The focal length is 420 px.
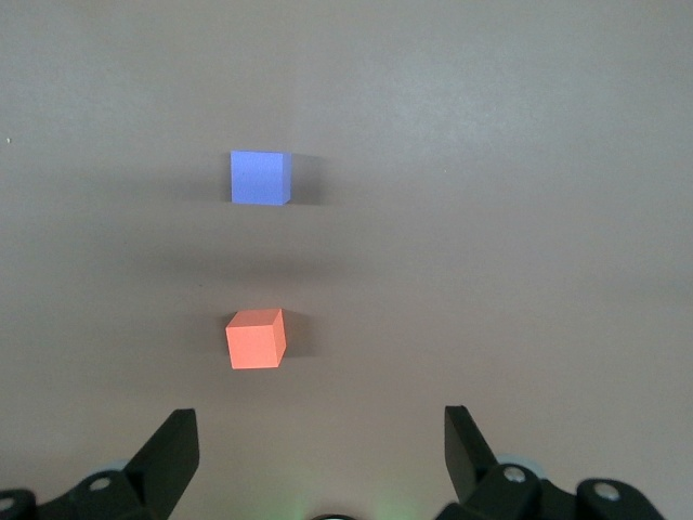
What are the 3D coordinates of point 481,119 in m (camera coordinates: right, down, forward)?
(0.162, -0.175, 0.513)

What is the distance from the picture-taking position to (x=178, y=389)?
628mm

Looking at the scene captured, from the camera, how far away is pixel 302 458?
0.657m

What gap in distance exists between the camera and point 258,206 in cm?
55.0

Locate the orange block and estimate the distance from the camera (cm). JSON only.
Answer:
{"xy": [255, 338], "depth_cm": 53.9}

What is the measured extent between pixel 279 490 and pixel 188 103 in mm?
594

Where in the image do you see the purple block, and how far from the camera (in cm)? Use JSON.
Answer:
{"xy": [260, 179], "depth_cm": 48.1}

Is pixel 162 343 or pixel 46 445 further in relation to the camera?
pixel 46 445

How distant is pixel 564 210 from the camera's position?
54.0cm

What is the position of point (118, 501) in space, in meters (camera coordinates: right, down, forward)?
(-0.053, 0.055, 0.096)

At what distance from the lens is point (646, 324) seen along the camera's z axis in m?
0.578

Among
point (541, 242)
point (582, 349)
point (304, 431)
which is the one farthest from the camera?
point (304, 431)

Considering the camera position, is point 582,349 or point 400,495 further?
point 400,495

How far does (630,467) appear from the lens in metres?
0.642

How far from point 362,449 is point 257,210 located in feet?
1.302

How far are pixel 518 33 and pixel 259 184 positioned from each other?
0.350m

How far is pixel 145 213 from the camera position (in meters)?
0.556

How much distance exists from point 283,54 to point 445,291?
36.6cm

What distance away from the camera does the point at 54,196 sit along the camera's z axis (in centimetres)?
55.3
